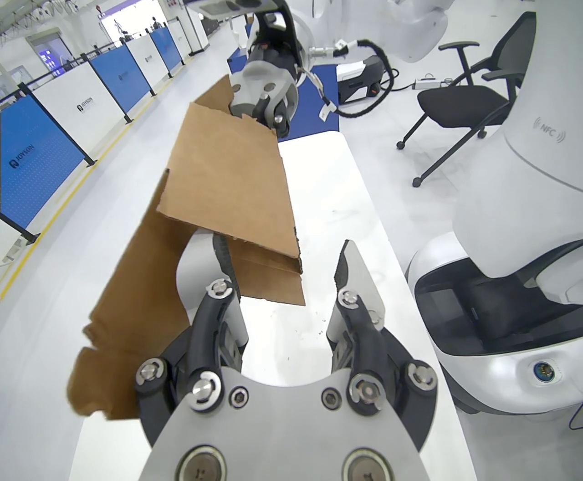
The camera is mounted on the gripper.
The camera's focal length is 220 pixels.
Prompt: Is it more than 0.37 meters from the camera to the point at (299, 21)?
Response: no

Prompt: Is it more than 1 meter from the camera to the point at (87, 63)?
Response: yes

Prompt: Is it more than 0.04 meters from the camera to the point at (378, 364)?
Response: yes

